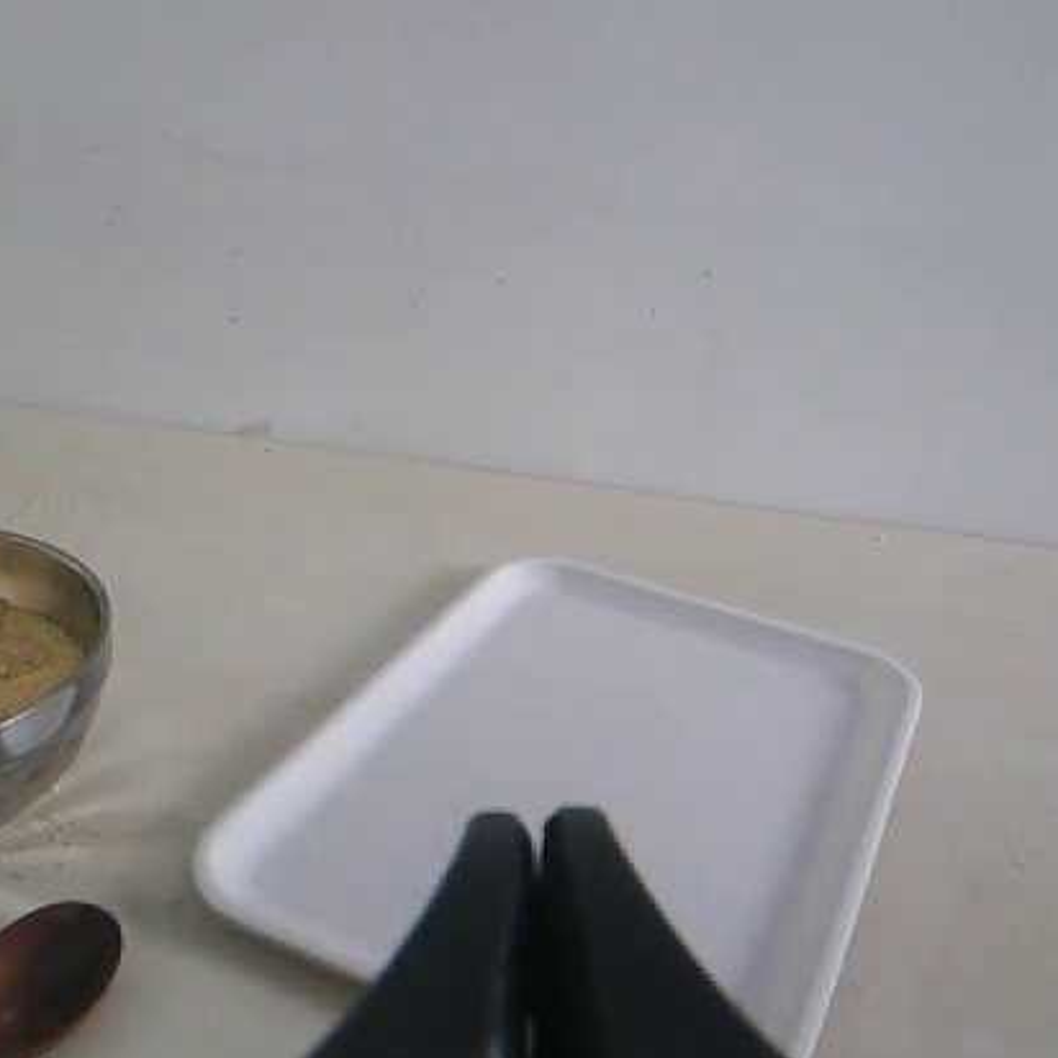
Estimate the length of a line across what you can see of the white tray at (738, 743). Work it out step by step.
Actual span ≈ 19.5 cm
Edge pixels: (321, 728), (863, 886)
Span in the image = sqrt((863 - 321)^2 + (886 - 728)^2) = 565 px
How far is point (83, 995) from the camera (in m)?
0.348
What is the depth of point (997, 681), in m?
0.555
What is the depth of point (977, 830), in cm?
46.0
